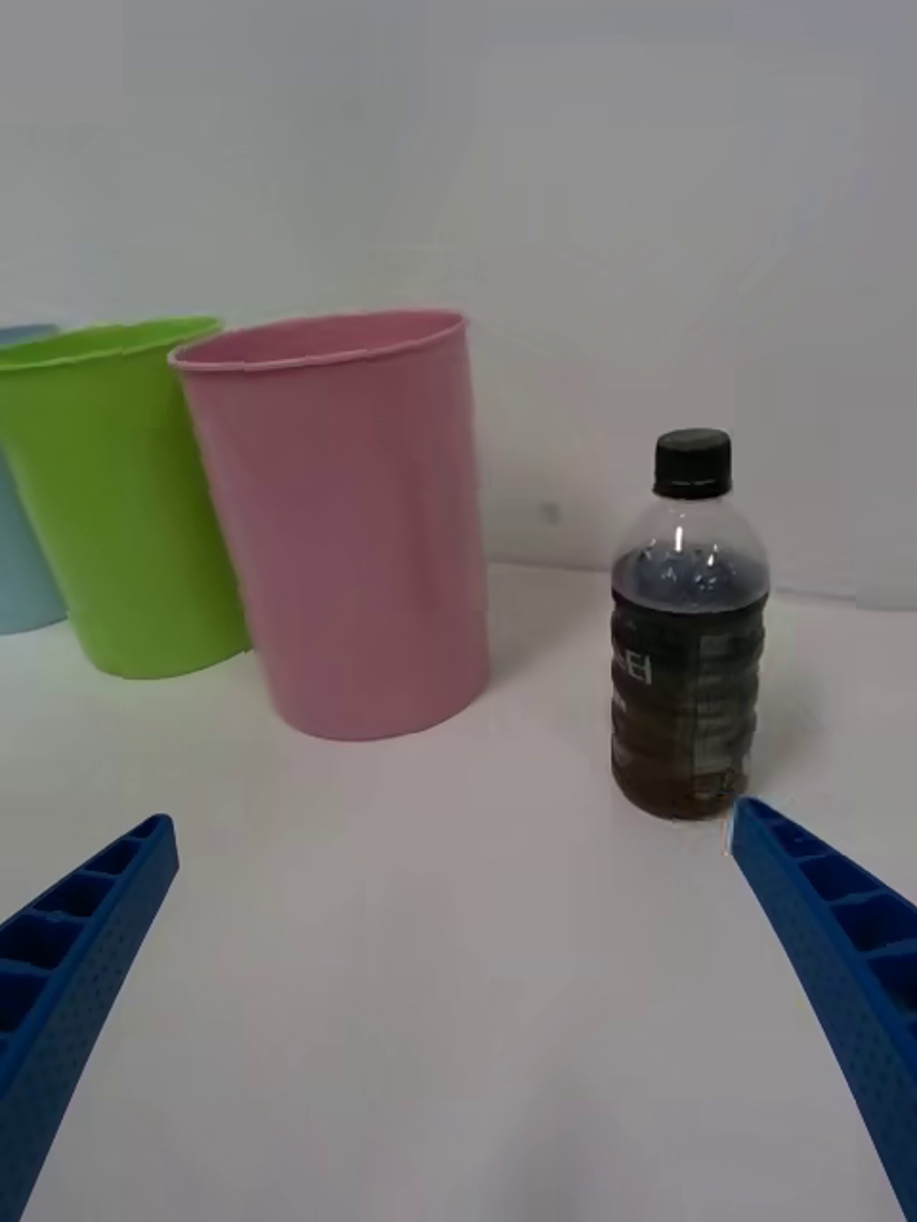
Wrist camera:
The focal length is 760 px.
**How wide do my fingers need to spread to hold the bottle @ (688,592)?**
Around 2.5 in.

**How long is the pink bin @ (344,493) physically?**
Around 10.4 in.

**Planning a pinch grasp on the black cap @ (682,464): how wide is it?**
Around 1.1 in.

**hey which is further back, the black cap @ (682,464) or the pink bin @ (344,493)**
The pink bin.

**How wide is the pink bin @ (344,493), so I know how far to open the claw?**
Around 5.7 in.

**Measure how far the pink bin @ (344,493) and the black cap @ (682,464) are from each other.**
Around 6.5 in.

